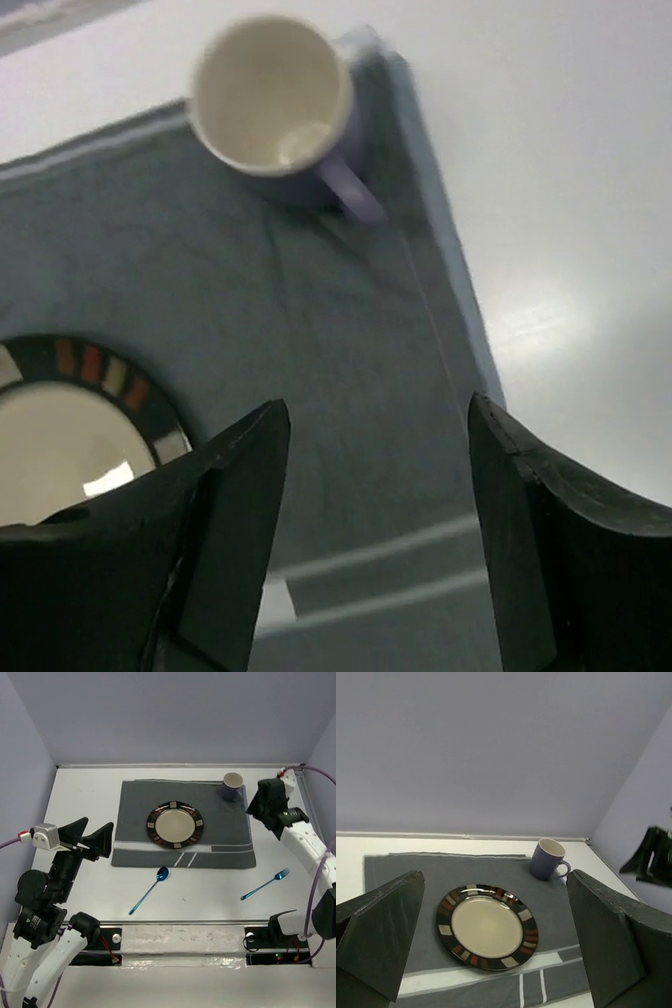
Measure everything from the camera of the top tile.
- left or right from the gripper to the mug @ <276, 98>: Left.
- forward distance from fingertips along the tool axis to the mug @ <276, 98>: 21.8 cm.
